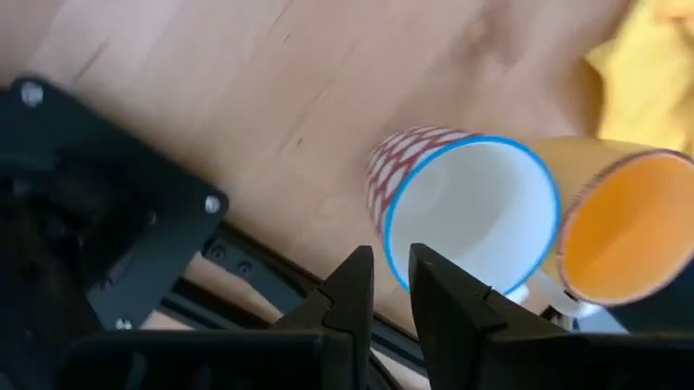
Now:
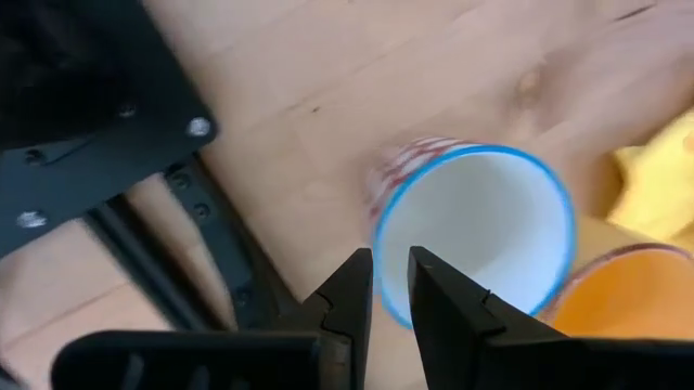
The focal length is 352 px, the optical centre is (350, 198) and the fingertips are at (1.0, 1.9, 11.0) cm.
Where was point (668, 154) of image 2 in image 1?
[639, 37]
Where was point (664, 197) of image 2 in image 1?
[647, 80]
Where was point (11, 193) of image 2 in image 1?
[103, 312]
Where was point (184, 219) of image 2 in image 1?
[236, 278]
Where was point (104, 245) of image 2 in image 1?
[183, 324]
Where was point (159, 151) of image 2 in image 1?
[190, 236]
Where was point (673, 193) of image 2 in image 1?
[657, 69]
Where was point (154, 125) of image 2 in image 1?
[177, 217]
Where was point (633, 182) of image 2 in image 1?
[611, 81]
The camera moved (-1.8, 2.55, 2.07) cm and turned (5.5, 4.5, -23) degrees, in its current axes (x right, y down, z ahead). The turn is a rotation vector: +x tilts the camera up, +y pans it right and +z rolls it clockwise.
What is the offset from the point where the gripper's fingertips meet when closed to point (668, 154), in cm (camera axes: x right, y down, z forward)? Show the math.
Match in image 1: (639, 37)
Lens distortion: small
Without the rotation = (639, 37) rotated by (-5.5, -4.5, 23) degrees = (620, 192)
Shift in x = 620 − 668 = -48 px
Pixels from centre = 620 − 350 = 270 px
Depth = (focal length × move right − pixels from centre × move ahead) ÷ shift = (352 × (-1.8) − 270 × 2.07) ÷ (-48) = (-633.6 − 558.9) ÷ (-48) = -1192.5 ÷ (-48) = 24.8 cm
Right of the camera ≈ 22.7 cm
Down from the camera ≈ -3.2 cm
From the fingertips = (right, down, depth) − fingertips = (22.7, -3.2, 24.8) − (1.0, 1.9, 11.0) = (21.7, -5.1, 13.8) cm
Between the fingers? no
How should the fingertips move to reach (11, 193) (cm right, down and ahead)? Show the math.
Match in image 1: (103, 312)
Lens distortion: small
Without the rotation = (103, 312) rotated by (-5.5, -4.5, 23) degrees = (18, 236)
Shift in y = 236 − 193 = 43 px
Pixels from centre = 236 − 198 = 38 px
Depth = (focal length × move down − pixels from centre × move ahead) ÷ shift = (352 × 2.55 − 38 × 2.07) ÷ 43 = (897.6 − 78.66) ÷ 43 = 818.94 ÷ 43 = 19.0 cm
Right of the camera ≈ -18.5 cm
Down from the camera ≈ -0.3 cm
From the fingertips = (right, down, depth) − fingertips = (-18.5, -0.3, 19.0) − (1.0, 1.9, 11.0) = (-19.5, -2.2, 8.0) cm
Between the fingers? no
